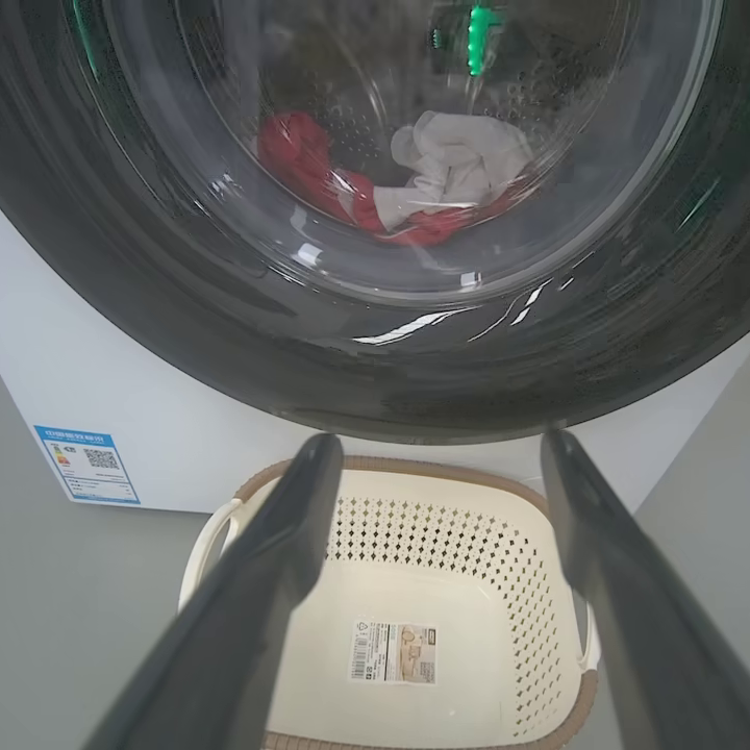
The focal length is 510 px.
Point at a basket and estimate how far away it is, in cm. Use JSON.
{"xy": [443, 564], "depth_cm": 53.4}
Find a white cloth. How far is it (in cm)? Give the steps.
Pixel: (466, 152)
Edges: (436, 112), (460, 206)
Apparent size = √((460 - 436)² + (206 - 112)²) = 97 px
True size ≈ 7.5 cm
Distance = focal length · true size / apparent size = 510 · 7.5 / 97 = 39.4 cm
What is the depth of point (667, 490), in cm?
66.0
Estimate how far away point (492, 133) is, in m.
0.398
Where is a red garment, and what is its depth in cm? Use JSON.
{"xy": [295, 139], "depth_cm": 37.8}
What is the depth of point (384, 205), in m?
0.402
